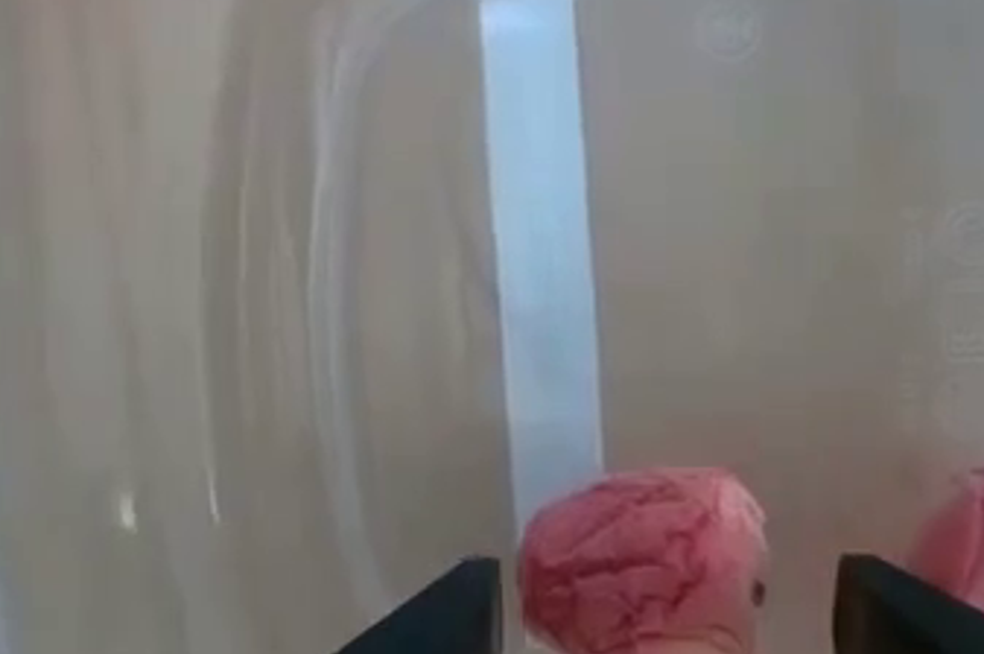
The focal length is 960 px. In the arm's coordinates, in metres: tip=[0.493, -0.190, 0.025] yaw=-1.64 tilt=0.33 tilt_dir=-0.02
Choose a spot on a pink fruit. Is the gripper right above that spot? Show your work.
Pink fruit: pixel (646, 547)
Going straight down, the gripper lands at: (685, 596)
Error right in the image ≈ -0.004 m
Error up in the image ≈ 0.006 m
Image right, in the arm's axes = (cos(yaw), sin(yaw)) = (cos(-1.64), sin(-1.64)) = (-0.069, -0.998)
Image up, in the arm's axes = (-sin(yaw), cos(yaw)) = (0.998, -0.069)
Move = error right × image right + error up × image up = -0.004 × (-0.069, -0.998) + 0.006 × (0.998, -0.069) = (0.006, 0.004) m
Target = tip + move = (0.493, -0.190) + (0.006, 0.004) = (0.499, -0.186) m
Length of the move = √(0.006² + 0.004²) = 0.007 m
Lined up (within 0.02 m)? 0.007 < 0.02, so yes
